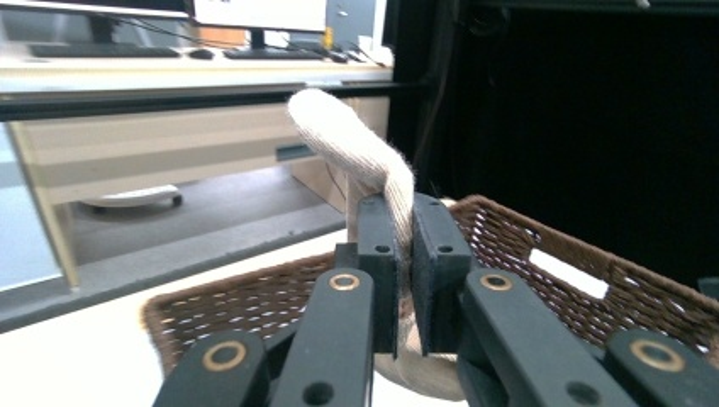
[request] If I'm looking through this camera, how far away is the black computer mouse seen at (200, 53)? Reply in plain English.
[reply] Roughly 142.9 cm from the viewpoint.
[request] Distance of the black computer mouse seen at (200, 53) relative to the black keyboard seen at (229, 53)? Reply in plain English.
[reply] That's roughly 12.1 cm.
